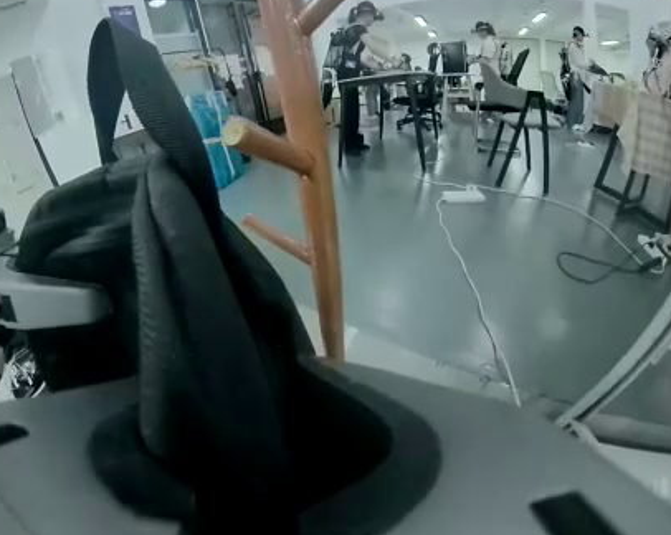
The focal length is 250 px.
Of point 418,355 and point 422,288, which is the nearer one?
point 418,355

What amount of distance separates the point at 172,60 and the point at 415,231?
3091 millimetres

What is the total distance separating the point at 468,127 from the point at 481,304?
3143 mm

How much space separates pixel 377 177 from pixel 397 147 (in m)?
0.877

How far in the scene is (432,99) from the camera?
2.775 metres

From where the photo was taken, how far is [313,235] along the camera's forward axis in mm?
234

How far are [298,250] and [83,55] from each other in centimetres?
286.7

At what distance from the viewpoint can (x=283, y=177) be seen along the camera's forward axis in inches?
81.42

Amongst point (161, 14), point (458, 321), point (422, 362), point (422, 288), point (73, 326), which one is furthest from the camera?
point (161, 14)

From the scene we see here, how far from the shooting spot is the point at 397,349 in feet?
2.500

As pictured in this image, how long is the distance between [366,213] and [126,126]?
2394 millimetres

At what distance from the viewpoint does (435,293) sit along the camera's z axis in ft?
3.016

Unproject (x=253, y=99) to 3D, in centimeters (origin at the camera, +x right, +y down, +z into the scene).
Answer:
(-118.6, -267.7, 326.7)

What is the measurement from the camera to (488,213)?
1.298m

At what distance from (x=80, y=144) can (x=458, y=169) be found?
117.63 inches

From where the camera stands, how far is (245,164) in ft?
8.541

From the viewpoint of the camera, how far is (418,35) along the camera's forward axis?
3932 mm

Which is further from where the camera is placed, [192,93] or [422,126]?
[422,126]

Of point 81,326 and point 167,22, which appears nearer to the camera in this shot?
point 81,326

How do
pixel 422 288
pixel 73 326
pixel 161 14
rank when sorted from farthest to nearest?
1. pixel 161 14
2. pixel 422 288
3. pixel 73 326

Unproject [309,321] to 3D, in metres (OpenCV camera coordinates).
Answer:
(-0.084, 0.187, 0.862)

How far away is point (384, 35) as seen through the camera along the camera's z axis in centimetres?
408.6

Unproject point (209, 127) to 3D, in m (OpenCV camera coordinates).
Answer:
(-1.033, -1.197, 1.721)
